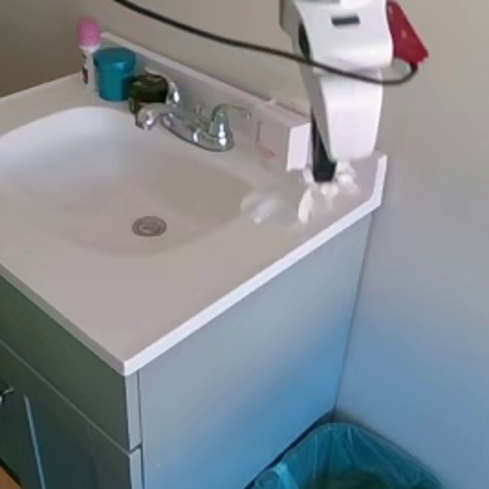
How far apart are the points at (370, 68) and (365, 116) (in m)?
0.037
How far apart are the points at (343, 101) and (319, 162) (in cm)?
14.7
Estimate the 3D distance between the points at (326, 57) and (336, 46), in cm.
1.1
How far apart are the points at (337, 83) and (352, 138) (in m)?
0.048
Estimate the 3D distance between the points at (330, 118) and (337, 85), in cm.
2.6
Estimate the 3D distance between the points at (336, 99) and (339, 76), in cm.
1.8
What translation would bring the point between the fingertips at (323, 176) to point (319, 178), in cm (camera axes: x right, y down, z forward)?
-0.5, 0.2, -0.8
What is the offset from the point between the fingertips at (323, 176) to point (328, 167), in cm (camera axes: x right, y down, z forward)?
0.3, -0.8, -2.0
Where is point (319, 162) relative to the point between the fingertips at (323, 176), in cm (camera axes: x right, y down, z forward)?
-0.7, -1.2, -2.8
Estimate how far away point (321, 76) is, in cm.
55.8
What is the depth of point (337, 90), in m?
0.557
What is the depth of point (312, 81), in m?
0.632
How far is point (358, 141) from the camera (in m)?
0.581
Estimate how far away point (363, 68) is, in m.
0.553
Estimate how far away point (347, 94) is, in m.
0.558
